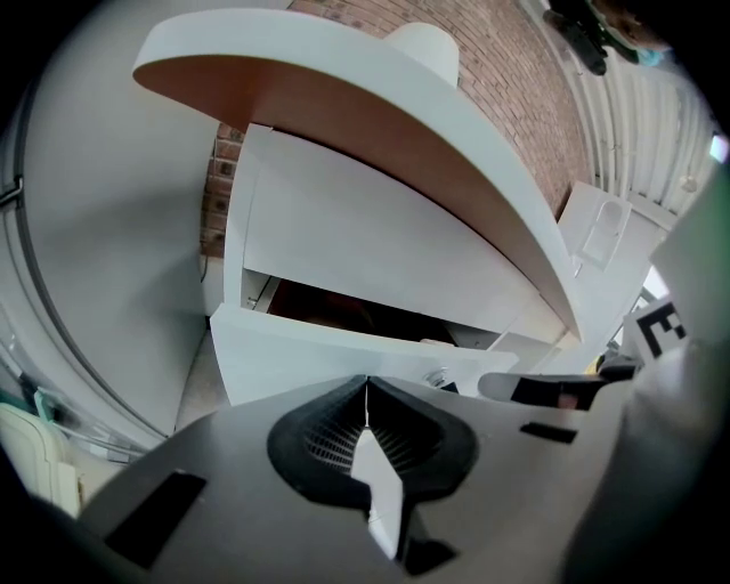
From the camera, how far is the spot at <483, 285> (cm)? Around 13.9cm
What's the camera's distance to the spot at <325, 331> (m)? Around 0.103m
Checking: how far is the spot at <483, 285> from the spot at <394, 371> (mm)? Around 110mm
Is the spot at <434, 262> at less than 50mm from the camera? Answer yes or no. No
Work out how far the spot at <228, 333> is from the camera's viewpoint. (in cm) Around 9.1cm
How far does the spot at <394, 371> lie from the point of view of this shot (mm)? Around 113mm
